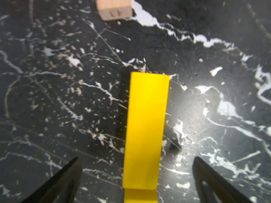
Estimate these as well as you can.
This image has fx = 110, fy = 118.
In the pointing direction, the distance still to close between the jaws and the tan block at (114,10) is 4 cm.
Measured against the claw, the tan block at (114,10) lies left.
